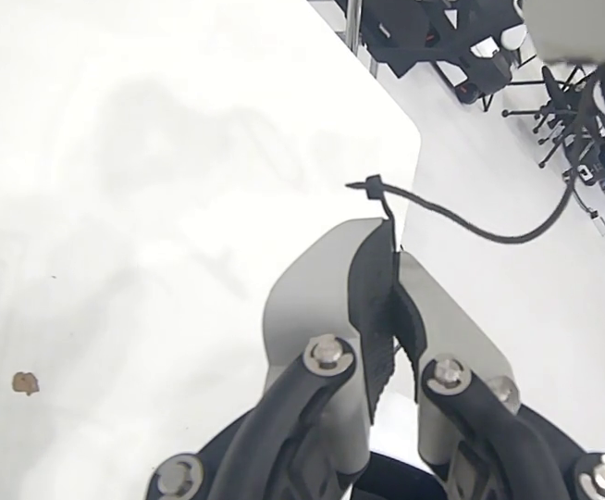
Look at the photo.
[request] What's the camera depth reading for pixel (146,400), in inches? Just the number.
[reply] 11.6
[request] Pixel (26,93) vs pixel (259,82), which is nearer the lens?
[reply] pixel (26,93)
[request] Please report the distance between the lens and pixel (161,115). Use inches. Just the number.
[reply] 15.3
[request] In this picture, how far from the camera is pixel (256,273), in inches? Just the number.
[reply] 15.1
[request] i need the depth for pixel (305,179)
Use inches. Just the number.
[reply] 18.6
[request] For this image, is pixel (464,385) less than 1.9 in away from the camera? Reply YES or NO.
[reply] NO.
